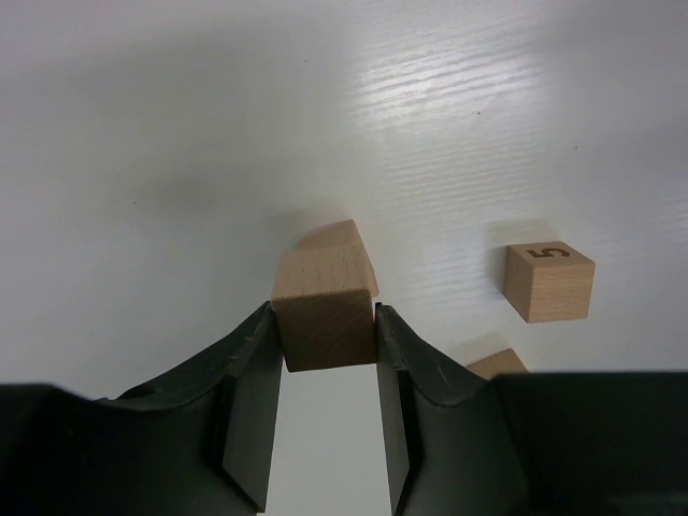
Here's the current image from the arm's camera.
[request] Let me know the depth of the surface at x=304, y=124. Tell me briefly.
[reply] Roughly 189 mm from the viewpoint.
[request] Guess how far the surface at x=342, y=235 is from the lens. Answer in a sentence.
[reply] I'd say 196 mm.
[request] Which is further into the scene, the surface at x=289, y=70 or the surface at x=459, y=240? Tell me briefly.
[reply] The surface at x=459, y=240, by depth.
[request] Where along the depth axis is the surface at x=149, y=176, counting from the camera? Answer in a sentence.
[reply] The depth is 195 mm.
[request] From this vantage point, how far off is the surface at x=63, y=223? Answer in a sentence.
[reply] That's 201 mm.
